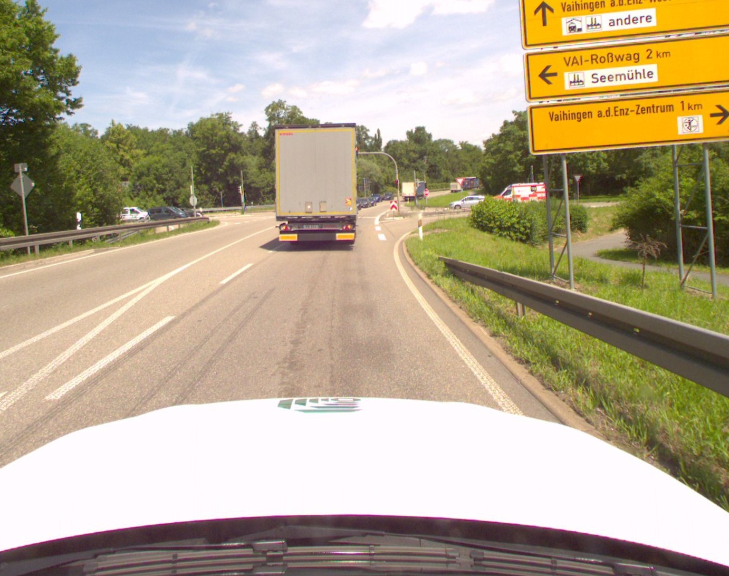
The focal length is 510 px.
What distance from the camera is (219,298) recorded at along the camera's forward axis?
839 cm

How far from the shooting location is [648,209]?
73.1ft

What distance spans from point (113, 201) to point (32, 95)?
20.9 m

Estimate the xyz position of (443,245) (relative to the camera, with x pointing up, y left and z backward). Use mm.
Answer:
(1339, -2300, -15855)

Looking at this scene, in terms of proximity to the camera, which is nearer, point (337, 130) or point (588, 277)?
point (588, 277)

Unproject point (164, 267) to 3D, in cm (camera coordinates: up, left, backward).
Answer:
(50, 503, -1240)

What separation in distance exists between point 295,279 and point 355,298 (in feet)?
7.68

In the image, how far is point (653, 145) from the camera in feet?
26.7

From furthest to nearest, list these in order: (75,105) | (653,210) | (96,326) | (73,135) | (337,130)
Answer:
(73,135), (653,210), (75,105), (337,130), (96,326)

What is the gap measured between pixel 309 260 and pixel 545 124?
24.6ft

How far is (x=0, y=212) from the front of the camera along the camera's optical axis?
1511cm

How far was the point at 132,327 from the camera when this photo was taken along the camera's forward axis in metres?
6.47

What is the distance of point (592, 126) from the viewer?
25.5 ft

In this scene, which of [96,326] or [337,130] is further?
[337,130]

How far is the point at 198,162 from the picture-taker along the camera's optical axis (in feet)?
234

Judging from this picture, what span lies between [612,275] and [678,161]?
1707 centimetres

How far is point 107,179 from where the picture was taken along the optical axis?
33.7 metres

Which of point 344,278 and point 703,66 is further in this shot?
point 344,278

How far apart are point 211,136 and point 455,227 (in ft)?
188

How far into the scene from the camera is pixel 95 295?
8619 millimetres

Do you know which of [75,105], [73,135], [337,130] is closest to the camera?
[337,130]

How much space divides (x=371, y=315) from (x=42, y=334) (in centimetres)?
416

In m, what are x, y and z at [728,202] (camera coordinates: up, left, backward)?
(2.82, -11.57, -17.55)
